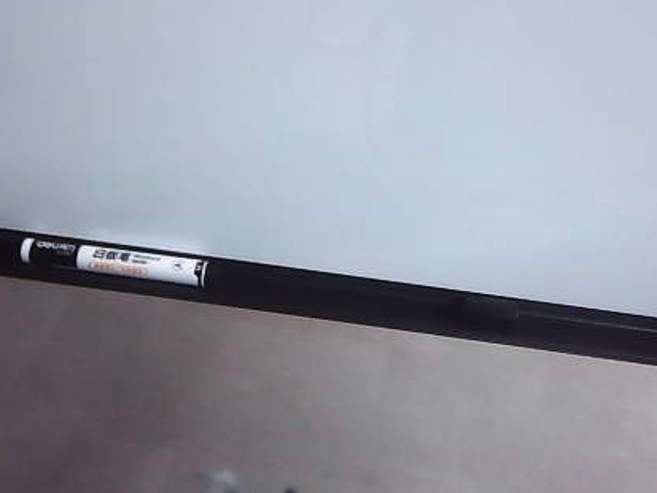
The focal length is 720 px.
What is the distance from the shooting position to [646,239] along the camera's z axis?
1.331 ft

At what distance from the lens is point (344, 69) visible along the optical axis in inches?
14.44

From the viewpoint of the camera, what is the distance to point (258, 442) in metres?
0.562

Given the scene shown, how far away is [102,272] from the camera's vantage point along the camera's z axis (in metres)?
0.412

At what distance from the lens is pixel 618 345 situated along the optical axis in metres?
0.425

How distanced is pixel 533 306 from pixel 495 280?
2.8 cm

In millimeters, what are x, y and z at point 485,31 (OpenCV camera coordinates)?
(76, -105, 348)

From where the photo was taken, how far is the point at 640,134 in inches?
14.52

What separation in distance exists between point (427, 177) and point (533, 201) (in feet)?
0.197

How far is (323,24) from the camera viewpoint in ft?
1.165

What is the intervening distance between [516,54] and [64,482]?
438 mm

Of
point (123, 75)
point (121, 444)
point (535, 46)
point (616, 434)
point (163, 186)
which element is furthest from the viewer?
point (121, 444)

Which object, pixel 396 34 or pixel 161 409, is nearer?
pixel 396 34

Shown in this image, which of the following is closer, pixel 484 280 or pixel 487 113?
pixel 487 113

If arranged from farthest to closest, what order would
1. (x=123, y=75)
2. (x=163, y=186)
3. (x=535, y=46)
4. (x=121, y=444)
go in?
(x=121, y=444)
(x=163, y=186)
(x=123, y=75)
(x=535, y=46)

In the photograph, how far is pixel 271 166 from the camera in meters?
0.402

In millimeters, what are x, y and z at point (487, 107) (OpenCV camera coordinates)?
(82, -72, 370)

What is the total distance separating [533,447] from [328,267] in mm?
220

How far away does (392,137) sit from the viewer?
38.6 centimetres

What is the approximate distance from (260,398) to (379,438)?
9.5 centimetres

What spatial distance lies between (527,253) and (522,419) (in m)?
0.161

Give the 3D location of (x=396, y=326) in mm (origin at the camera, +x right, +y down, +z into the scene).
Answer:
(40, 47, 422)

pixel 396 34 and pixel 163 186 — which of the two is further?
pixel 163 186
